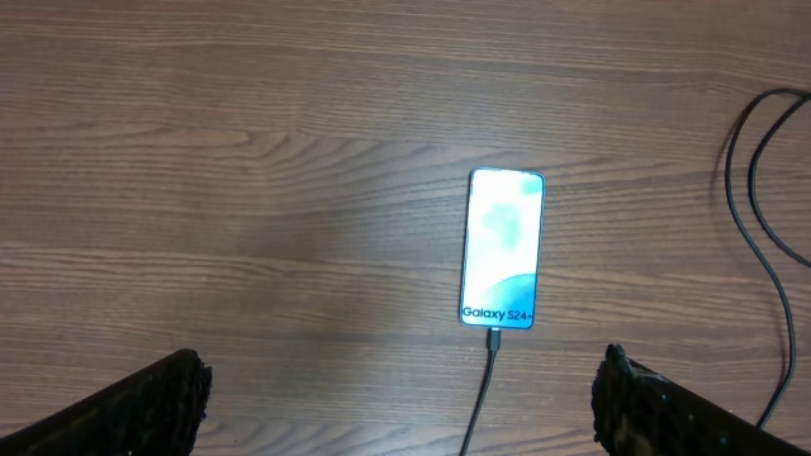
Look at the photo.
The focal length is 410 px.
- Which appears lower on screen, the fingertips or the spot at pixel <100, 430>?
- The spot at pixel <100, 430> is lower in the frame.
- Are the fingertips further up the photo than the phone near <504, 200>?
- No.
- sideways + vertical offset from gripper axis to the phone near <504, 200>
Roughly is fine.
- Shift 10 centimetres to the right and 8 centimetres down.
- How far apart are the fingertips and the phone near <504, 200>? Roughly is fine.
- My estimate: 34 centimetres.
